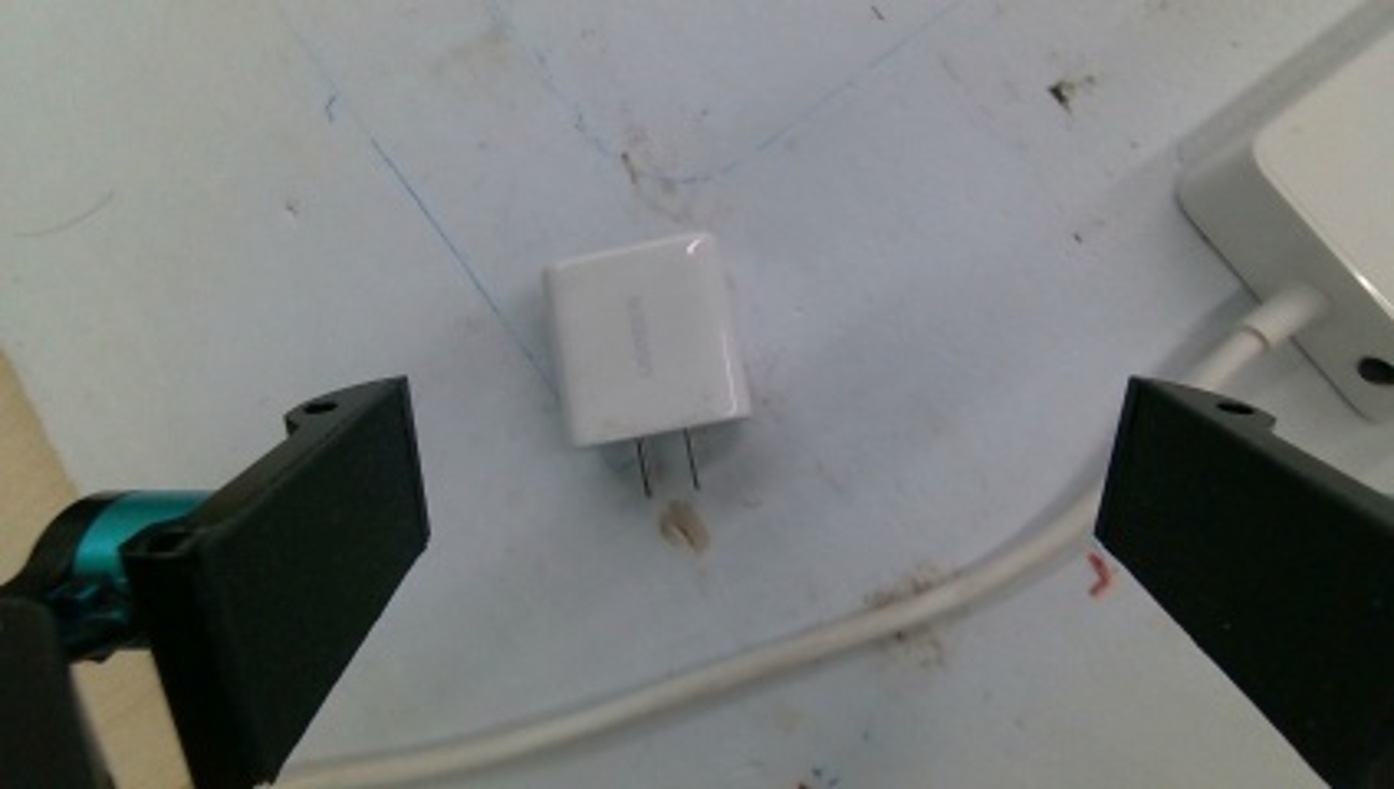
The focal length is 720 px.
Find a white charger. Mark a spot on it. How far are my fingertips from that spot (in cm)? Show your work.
Where the fingertips would meet: at (758, 441), depth ≈ 11.4 cm
White charger: at (652, 366), depth ≈ 17.6 cm
Forward = object depth - fingertip depth = 17.6 - 11.4 = 6.2 cm
Right of the fingertips ≈ -2.1 cm
Down from the fingertips ≈ -1.4 cm
Total distance = sqrt(forward^2 + right^2 + down^2) = sqrt(6.2^2 + (-2.1)^2 + (-1.4)^2) = 6.7 cm
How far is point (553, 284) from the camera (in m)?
0.181
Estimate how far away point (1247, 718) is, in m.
0.187
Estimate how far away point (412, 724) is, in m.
0.198
